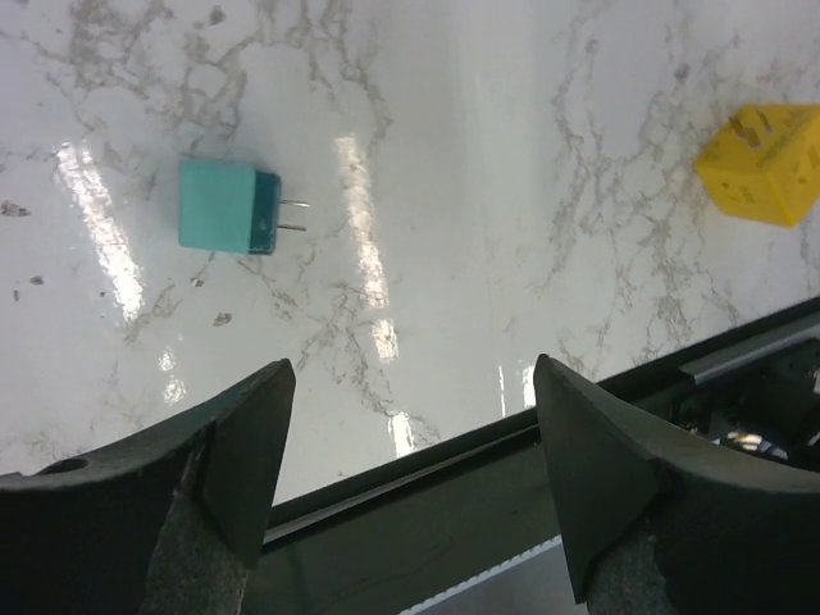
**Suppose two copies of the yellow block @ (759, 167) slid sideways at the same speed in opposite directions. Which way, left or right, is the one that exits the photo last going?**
Left.

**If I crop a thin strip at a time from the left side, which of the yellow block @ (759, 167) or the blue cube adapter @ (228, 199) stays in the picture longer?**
The yellow block.

